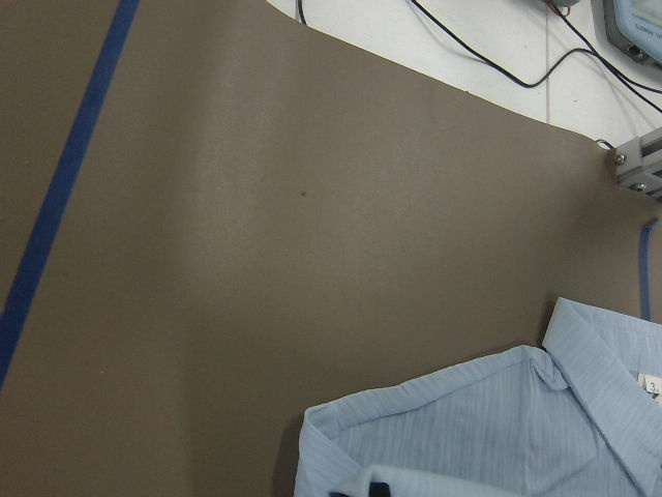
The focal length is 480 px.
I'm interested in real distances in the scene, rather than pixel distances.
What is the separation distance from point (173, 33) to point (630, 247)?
0.359 m

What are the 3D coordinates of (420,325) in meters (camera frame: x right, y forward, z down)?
(0.053, 0.287, 0.044)

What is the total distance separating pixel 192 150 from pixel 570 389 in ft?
0.918

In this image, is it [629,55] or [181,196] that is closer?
[181,196]

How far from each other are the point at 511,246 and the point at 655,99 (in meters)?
0.454

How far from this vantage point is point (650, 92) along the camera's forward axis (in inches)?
24.31

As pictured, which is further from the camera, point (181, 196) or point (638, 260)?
point (638, 260)

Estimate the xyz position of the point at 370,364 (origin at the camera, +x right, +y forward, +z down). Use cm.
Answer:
(2.2, 26.9, 6.3)

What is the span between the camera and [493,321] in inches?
12.11

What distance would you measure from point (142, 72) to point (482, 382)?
266mm

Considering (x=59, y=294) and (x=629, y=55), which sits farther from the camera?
(x=629, y=55)

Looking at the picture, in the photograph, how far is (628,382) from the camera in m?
0.332

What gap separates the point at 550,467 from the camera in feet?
0.964

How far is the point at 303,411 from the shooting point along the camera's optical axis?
249 mm

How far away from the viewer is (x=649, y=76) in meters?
0.628

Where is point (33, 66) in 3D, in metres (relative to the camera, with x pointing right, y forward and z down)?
(-0.152, 0.244, -0.094)

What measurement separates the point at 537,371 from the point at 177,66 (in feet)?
0.936

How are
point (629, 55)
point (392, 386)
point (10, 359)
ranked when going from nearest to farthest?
point (10, 359) < point (392, 386) < point (629, 55)

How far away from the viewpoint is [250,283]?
25.6cm

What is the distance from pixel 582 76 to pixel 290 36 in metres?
0.434

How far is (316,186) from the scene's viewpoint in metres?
0.286

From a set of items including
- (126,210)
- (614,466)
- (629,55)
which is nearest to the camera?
(126,210)

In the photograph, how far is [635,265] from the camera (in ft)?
1.215
